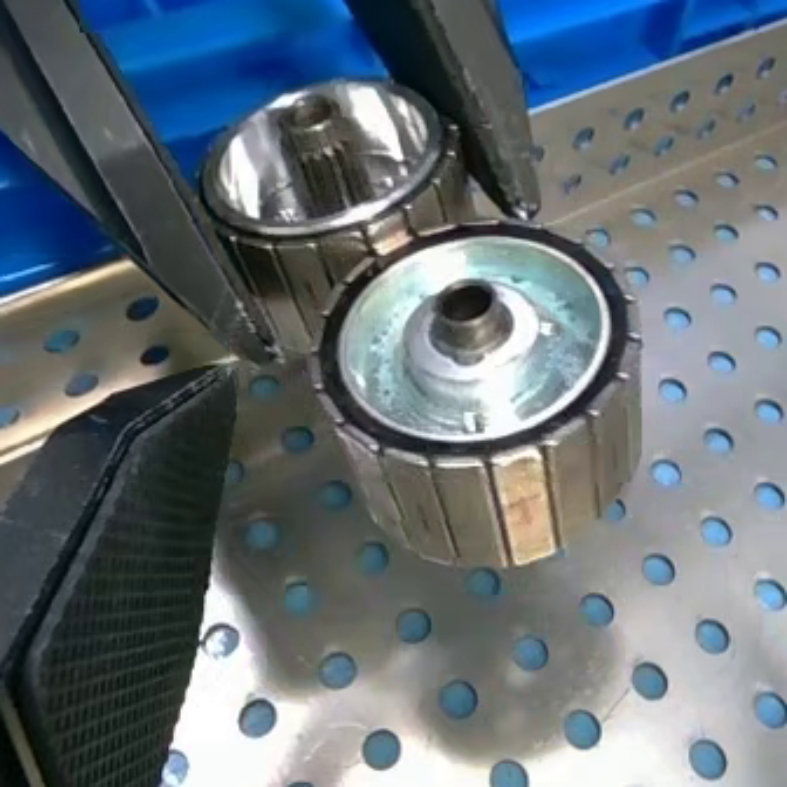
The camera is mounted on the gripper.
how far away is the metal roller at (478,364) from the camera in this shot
Its depth is about 10.2 cm.

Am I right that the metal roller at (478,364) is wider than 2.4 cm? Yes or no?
yes

